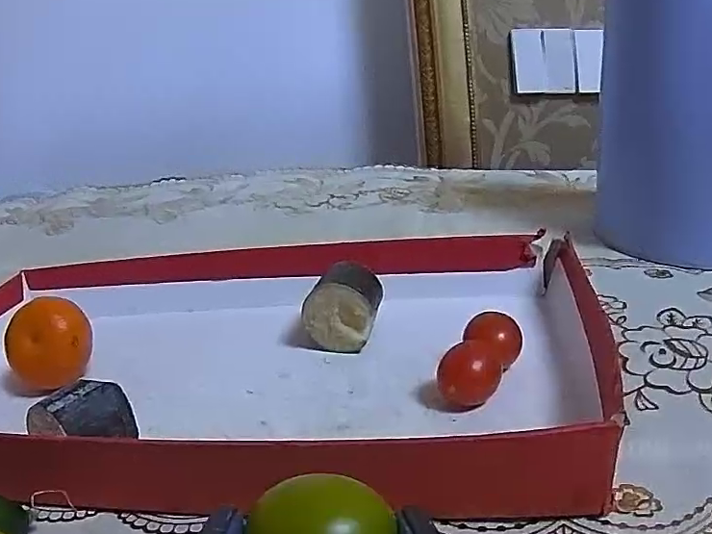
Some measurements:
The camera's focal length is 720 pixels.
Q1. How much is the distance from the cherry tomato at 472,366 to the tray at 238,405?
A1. 10.3 cm

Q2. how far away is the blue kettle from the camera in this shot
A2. 38.4 cm

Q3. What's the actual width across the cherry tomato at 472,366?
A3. 2.9 cm

